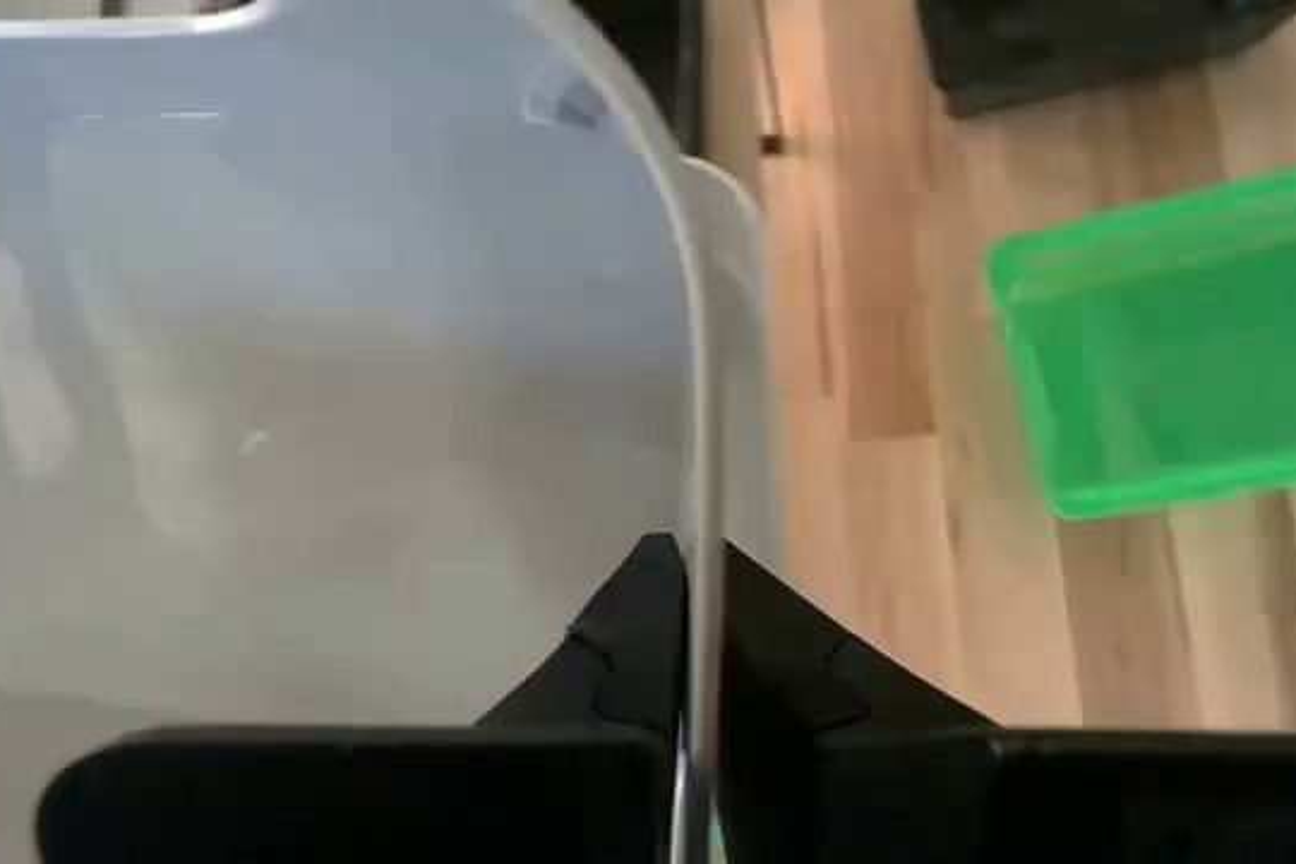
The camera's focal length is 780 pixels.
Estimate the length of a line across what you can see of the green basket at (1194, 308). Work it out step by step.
Real size ≈ 11.4 cm
Edges: (1184, 197), (1255, 491)
Size in pixels = √((1255 - 1184)² + (491 - 197)²) = 302 px
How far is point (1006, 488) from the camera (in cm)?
34.7
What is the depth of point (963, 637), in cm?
34.2
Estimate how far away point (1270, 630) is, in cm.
31.0
